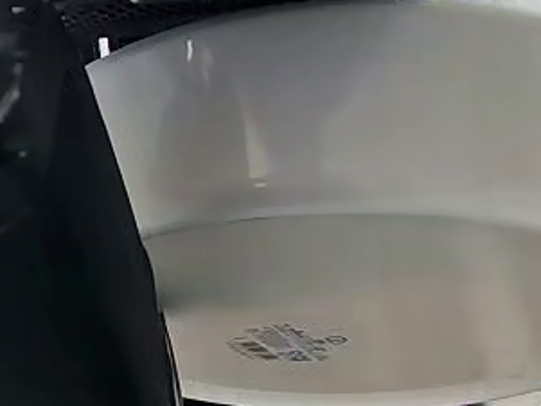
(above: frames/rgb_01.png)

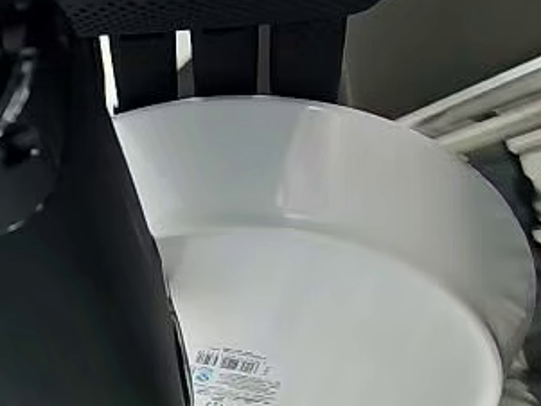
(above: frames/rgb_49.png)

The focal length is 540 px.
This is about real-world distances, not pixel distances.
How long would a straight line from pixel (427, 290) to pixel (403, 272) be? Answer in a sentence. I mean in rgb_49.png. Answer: The distance is about 8 mm.
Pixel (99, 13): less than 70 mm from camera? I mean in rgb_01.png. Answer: No
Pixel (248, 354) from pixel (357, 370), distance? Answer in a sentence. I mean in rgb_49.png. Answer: My estimate is 28 mm.
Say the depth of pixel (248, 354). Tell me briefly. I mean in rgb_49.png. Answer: 149 mm from the camera.
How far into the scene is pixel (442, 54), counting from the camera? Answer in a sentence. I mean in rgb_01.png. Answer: Pixel (442, 54) sits about 97 mm away.
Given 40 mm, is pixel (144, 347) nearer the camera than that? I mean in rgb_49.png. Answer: No
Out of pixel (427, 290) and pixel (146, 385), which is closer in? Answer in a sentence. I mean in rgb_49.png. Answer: Pixel (146, 385) is closest.
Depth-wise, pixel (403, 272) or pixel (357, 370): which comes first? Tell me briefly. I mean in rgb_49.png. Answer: Should be pixel (403, 272).
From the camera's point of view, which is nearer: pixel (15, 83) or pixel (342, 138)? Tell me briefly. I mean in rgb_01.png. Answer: Pixel (15, 83), I think.
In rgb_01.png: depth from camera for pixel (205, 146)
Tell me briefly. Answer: 94 mm.
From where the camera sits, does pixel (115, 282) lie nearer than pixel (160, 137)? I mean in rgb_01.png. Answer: Yes
